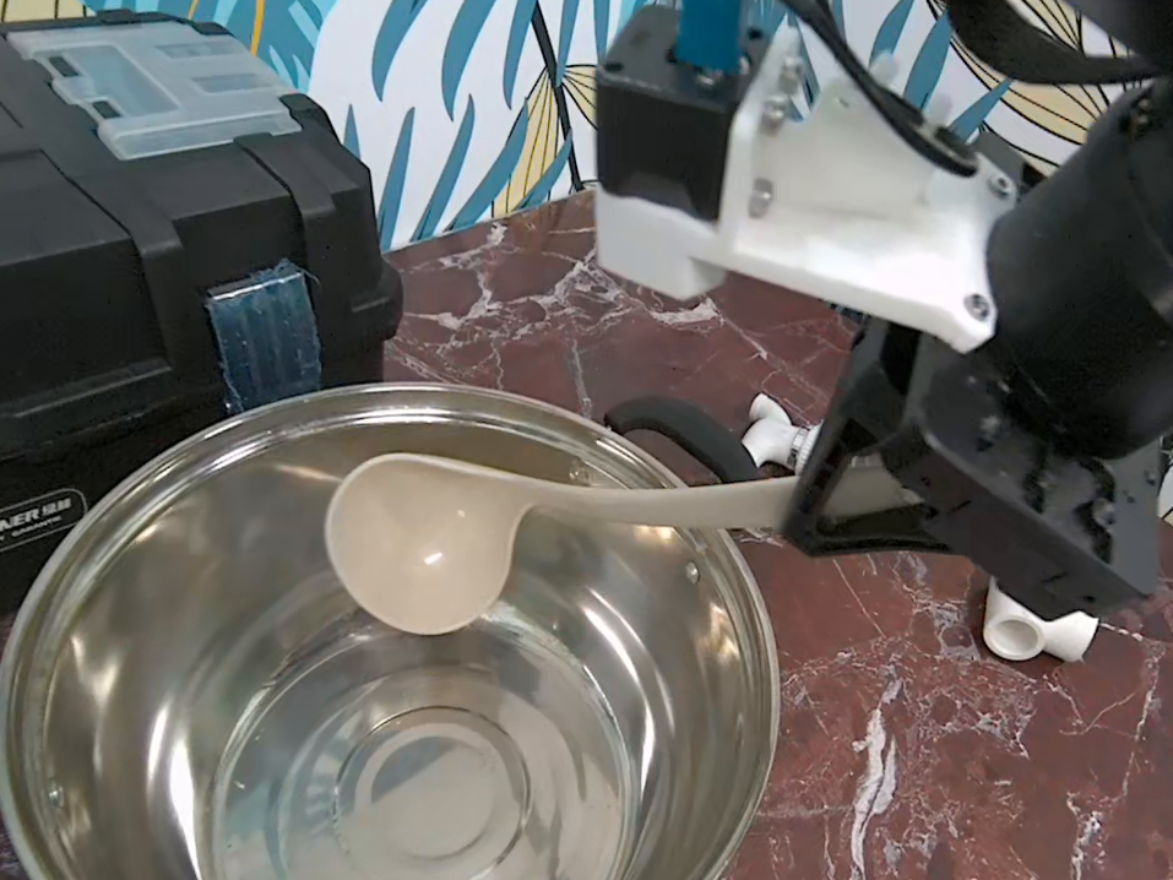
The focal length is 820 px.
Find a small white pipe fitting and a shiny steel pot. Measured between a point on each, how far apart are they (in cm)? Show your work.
Small white pipe fitting: at (1003, 633), depth: about 49.9 cm
Shiny steel pot: at (325, 807), depth: about 36.7 cm
Gap across the image: about 36.3 cm
Depth gap = 49.9 - 36.7 = 13.2 cm
Straight-line distance = sqrt(gap across the image^2 + depth gap^2) = sqrt(36.3^2 + 13.2^2) = 38.6 cm
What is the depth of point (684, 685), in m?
0.37
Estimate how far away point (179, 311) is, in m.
0.35
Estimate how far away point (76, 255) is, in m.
0.32
